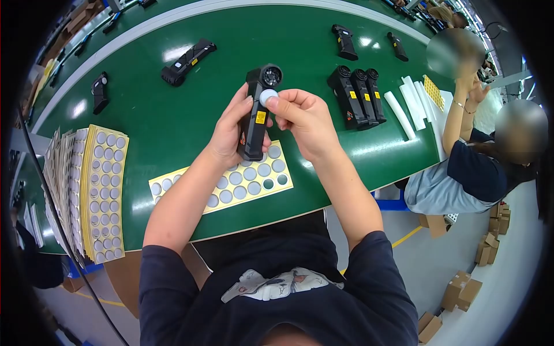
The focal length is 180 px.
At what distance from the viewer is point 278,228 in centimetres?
53.4

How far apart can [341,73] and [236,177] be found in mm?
337

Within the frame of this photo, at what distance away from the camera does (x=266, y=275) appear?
0.391 m

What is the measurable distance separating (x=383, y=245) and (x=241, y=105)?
1.145 ft

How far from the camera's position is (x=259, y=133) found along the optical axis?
0.270 meters

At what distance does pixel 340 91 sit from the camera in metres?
0.373

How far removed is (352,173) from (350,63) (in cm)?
39.0

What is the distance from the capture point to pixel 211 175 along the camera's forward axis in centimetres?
30.2

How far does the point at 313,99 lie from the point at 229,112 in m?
0.131

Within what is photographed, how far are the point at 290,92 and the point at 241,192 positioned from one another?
0.220 m

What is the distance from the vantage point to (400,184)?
0.937 m

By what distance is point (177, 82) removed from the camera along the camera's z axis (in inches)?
13.30

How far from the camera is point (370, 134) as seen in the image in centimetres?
42.3

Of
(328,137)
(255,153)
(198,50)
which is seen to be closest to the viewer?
(328,137)

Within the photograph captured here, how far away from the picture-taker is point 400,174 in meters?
0.450

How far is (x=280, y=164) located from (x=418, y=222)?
1.687 meters

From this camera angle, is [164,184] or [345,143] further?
[345,143]

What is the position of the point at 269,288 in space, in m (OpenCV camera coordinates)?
(-0.017, 0.189, 0.263)

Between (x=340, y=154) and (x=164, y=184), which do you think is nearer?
(x=340, y=154)

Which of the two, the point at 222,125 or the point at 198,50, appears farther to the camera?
the point at 198,50

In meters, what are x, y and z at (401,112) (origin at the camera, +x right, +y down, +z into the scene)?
(0.376, -0.205, 0.421)

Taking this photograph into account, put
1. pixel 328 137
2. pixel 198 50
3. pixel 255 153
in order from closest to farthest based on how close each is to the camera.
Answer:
pixel 328 137 < pixel 255 153 < pixel 198 50

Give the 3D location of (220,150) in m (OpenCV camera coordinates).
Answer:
(-0.096, -0.047, 0.276)
